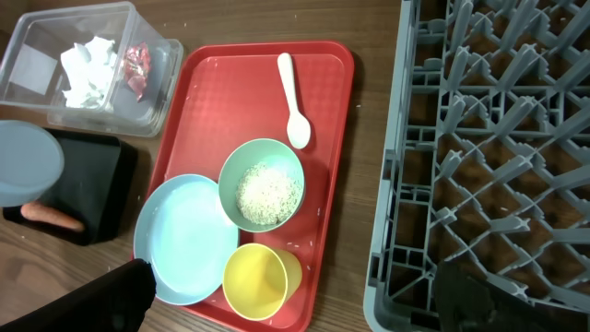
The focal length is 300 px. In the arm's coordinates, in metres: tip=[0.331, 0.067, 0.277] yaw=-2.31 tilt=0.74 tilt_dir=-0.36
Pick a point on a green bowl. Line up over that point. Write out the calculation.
Green bowl: at (263, 150)
Going straight down, the gripper lands at: (367, 250)
Error right in the picture ≈ -0.128 m
Error up in the picture ≈ 0.127 m
Picture right, in the arm's axes = (cos(yaw), sin(yaw)) = (cos(-2.31), sin(-2.31)) = (-0.674, -0.739)
Picture up, in the arm's axes = (-sin(yaw), cos(yaw)) = (0.739, -0.674)
Move = error right × picture right + error up × picture up = -0.128 × (-0.674, -0.739) + 0.127 × (0.739, -0.674) = (0.180, 0.009) m
Goal = tip + move = (0.331, 0.067) + (0.180, 0.009) = (0.511, 0.076) m
Length of the move = √(0.180² + 0.009²) = 0.180 m
Lined up before the move (within 0.02 m)? 0.180 ≥ 0.02, so no
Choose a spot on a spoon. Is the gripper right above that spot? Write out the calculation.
Spoon: at (298, 124)
Going straight down, the gripper lands at: (367, 250)
Error right in the picture ≈ -0.085 m
Error up in the picture ≈ 0.166 m
Picture right, in the arm's axes = (cos(yaw), sin(yaw)) = (cos(-2.31), sin(-2.31)) = (-0.674, -0.739)
Picture up, in the arm's axes = (-sin(yaw), cos(yaw)) = (0.739, -0.674)
Move = error right × picture right + error up × picture up = -0.085 × (-0.674, -0.739) + 0.166 × (0.739, -0.674) = (0.180, -0.049) m
Goal = tip + move = (0.331, 0.067) + (0.180, -0.049) = (0.511, 0.018) m
Length of the move = √(0.180² + (-0.049)²) = 0.187 m
Lined up (within 0.02 m)? 0.187 ≥ 0.02, so no
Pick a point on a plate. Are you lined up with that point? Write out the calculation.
Plate: at (185, 238)
Going straight down, the gripper lands at: (367, 250)
Error right in the picture ≈ -0.265 m
Error up in the picture ≈ 0.012 m
Picture right, in the arm's axes = (cos(yaw), sin(yaw)) = (cos(-2.31), sin(-2.31)) = (-0.674, -0.739)
Picture up, in the arm's axes = (-sin(yaw), cos(yaw)) = (0.739, -0.674)
Move = error right × picture right + error up × picture up = -0.265 × (-0.674, -0.739) + 0.012 × (0.739, -0.674) = (0.187, 0.188) m
Goal = tip + move = (0.331, 0.067) + (0.187, 0.188) = (0.518, 0.255) m
Length of the move = √(0.187² + 0.188²) = 0.265 m
Lined up (within 0.02 m)? 0.265 ≥ 0.02, so no
